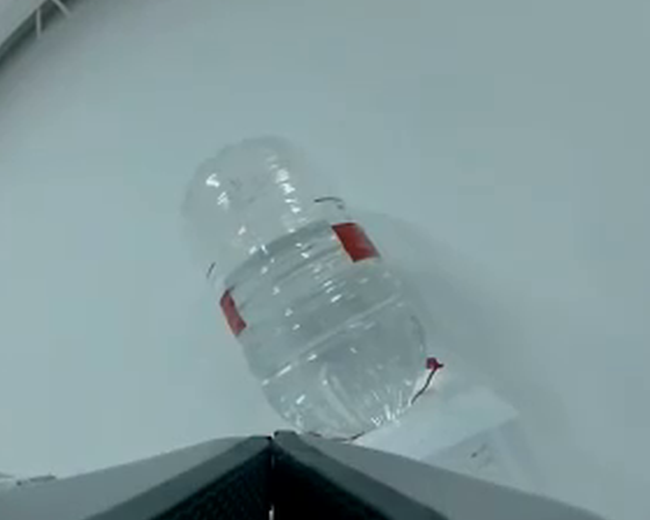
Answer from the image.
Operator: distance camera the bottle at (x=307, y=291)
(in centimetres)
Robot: The camera sees the bottle at (x=307, y=291) at a depth of 43.7 cm.
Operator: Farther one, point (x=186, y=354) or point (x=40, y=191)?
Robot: Depth comparison of point (x=186, y=354) and point (x=40, y=191): the farther is point (x=40, y=191).
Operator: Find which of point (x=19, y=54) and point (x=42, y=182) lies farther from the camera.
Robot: Between point (x=42, y=182) and point (x=19, y=54), the one that lies farther from the camera is point (x=19, y=54).
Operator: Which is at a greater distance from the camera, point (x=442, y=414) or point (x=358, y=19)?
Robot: Measured from the camera, the farther of point (x=442, y=414) and point (x=358, y=19) is point (x=358, y=19).
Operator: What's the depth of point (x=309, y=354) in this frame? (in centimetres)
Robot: The estimated depth of point (x=309, y=354) from the camera is 41.9 cm.
